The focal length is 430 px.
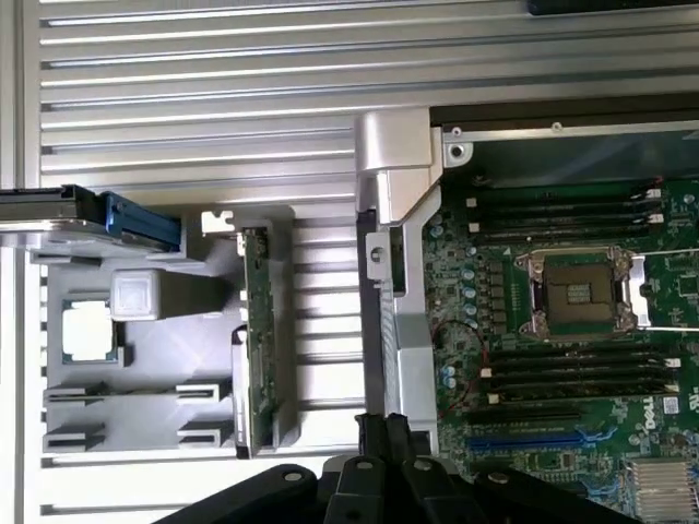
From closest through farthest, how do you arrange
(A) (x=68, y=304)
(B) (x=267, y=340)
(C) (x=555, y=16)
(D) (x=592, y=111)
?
(D) (x=592, y=111), (B) (x=267, y=340), (A) (x=68, y=304), (C) (x=555, y=16)

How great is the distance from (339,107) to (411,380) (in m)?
0.28

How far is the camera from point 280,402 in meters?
0.36

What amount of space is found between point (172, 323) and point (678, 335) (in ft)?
1.41

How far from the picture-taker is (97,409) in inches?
14.56

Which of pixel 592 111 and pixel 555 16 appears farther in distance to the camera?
pixel 555 16

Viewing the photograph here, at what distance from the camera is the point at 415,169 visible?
214 mm

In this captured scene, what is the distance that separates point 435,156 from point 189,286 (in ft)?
0.60

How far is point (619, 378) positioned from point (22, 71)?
1.975 feet

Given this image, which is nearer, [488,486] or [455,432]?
[488,486]

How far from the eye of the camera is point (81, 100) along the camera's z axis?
15.63 inches

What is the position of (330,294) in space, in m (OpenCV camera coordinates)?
(-0.016, 0.024, 0.379)

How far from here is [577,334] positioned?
1.156 feet

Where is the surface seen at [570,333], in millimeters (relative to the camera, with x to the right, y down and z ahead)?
(183, 55, 353)

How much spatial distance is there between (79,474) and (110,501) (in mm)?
37

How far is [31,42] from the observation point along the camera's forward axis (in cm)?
40.2

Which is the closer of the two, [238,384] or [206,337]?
[238,384]

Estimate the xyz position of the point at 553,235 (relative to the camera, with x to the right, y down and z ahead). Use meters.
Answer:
(0.171, -0.027, 0.358)

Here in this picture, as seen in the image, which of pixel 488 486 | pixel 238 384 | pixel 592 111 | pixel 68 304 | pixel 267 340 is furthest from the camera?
pixel 68 304

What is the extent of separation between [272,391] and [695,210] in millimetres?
383

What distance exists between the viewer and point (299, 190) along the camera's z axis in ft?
1.26

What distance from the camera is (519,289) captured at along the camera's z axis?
0.36 m

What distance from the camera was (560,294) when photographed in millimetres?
354
